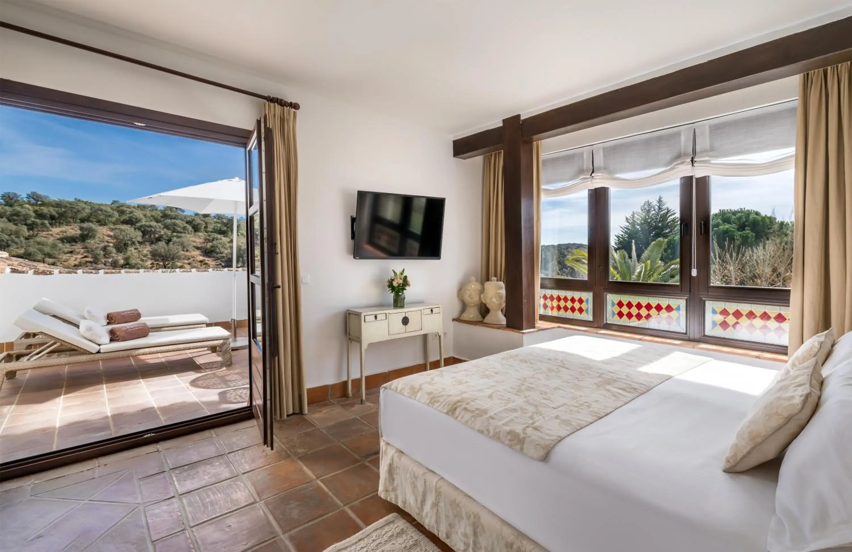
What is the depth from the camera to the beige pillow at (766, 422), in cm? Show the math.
Edge pixels: (819, 362), (725, 472)
Actual size across the view ≈ 41.4 cm
Size in pixels = sqrt((819 - 725)^2 + (472 - 362)^2) = 145 px
Focal length ≈ 400 px
Distance from the camera = focal length * actual size / size in pixels = 400 * 41.4 / 145 = 114.2 cm
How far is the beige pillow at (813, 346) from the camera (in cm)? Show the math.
Edge pixels: (790, 370), (832, 329)
Actual size across the view ≈ 26.5 cm
Size in pixels = sqrt((832 - 790)^2 + (370 - 329)^2) = 59 px
Distance from the camera = focal length * actual size / size in pixels = 400 * 26.5 / 59 = 179.7 cm
